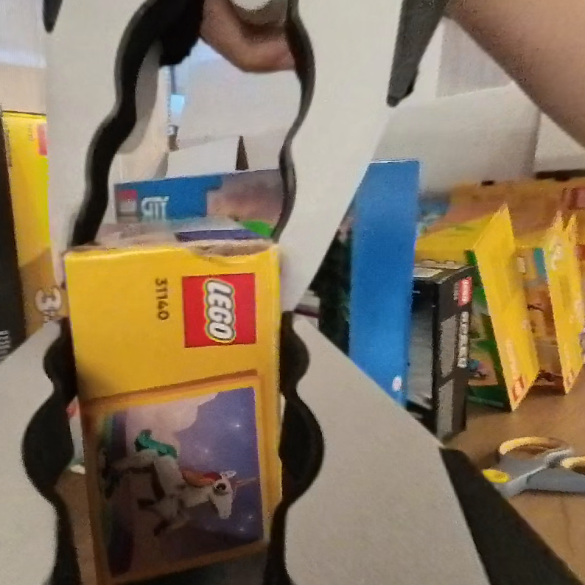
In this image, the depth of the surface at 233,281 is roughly twelve centimetres.
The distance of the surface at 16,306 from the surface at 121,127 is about twenty-six centimetres.
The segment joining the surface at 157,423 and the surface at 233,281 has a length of four centimetres.
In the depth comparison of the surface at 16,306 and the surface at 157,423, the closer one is the surface at 157,423.
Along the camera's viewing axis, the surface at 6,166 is thirty-six centimetres out.
